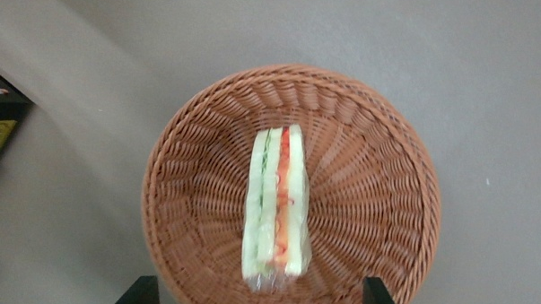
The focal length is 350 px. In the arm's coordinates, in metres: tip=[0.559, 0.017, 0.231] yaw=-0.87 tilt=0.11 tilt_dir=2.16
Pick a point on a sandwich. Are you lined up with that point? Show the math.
Sandwich: at (276, 214)
Where the gripper would land: (290, 209)
Gap right in the image ≈ -0.011 m
Gap up in the image ≈ -0.004 m
Image right, in the arm's axes = (cos(yaw), sin(yaw)) = (cos(-0.87), sin(-0.87)) = (0.645, -0.764)
Image up, in the arm's axes = (-sin(yaw), cos(yaw)) = (0.764, 0.645)
Move = gap right × image right + gap up × image up = -0.011 × (0.645, -0.764) + (-0.004) × (0.764, 0.645) = (-0.010, 0.006) m
New position = tip + move = (0.559, 0.017) + (-0.010, 0.006) = (0.549, 0.023) m
Length of the move = √((-0.010)² + 0.006²) = 0.012 m
Lined up (within 0.02 m)? 0.012 < 0.02, so yes
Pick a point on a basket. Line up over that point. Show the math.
Basket: at (377, 194)
Where the gripper would land: (290, 209)
Gap right in the image ≈ 0.083 m
Gap up in the image ≈ -0.005 m (measured in the arm's xy plane; from this camera angle, the point appears above the landing spot)
Image right, in the arm's axes = (cos(yaw), sin(yaw)) = (cos(-0.87), sin(-0.87)) = (0.645, -0.764)
Image up, in the arm's axes = (-sin(yaw), cos(yaw)) = (0.764, 0.645)
Move = gap right × image right + gap up × image up = 0.083 × (0.645, -0.764) + (-0.005) × (0.764, 0.645) = (0.050, -0.067) m
New position = tip + move = (0.559, 0.017) + (0.050, -0.067) = (0.609, -0.050) m
Length of the move = √(0.050² + (-0.067)²) = 0.084 m
Lined up to begin with (within 0.02 m)? 0.084 ≥ 0.02, so no
